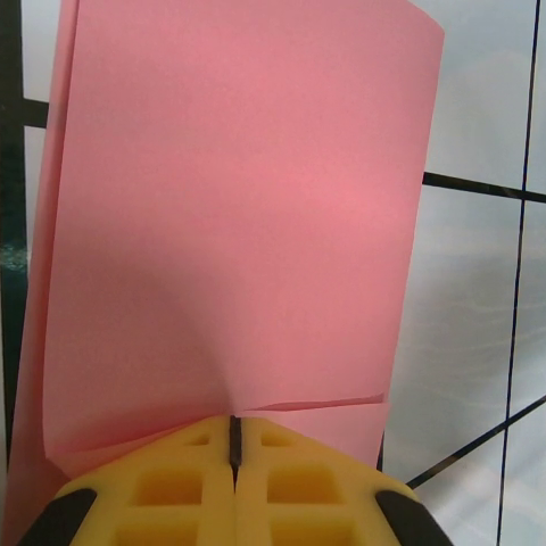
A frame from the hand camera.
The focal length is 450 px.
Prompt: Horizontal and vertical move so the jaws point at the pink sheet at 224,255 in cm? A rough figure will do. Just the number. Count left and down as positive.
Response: [0, -4]

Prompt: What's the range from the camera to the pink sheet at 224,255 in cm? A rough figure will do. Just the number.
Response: 9

